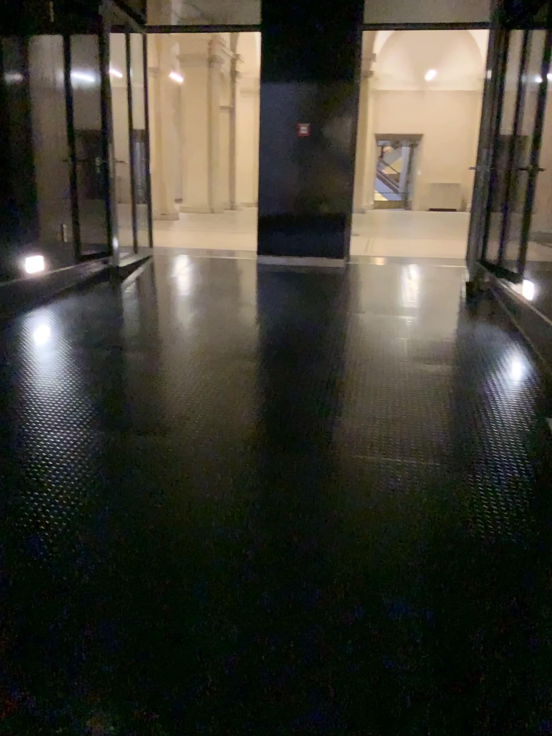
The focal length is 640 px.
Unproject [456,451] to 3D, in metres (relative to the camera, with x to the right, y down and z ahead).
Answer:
(0.82, 0.38, 2.90)

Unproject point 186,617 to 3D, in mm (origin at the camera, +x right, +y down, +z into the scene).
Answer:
(-263, 729, 1889)

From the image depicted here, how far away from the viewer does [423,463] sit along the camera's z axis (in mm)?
2794

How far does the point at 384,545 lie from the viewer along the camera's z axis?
223 cm

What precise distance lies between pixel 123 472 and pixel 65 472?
23cm

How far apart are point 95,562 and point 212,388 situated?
5.16 feet

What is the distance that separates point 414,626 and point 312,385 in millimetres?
1921

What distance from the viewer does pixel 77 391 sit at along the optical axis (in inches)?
137

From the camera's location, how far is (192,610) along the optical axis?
1922 millimetres

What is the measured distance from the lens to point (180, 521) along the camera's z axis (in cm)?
236

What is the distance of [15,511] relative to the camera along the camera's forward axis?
2.39 meters

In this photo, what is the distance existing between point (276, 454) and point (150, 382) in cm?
107

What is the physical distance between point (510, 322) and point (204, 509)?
316cm

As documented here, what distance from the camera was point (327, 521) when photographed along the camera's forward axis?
93.3 inches

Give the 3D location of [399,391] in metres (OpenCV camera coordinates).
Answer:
(0.69, 0.13, 3.57)

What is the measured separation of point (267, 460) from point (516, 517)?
1.04 meters

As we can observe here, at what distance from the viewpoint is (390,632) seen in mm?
1825

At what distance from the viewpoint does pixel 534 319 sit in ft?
15.1
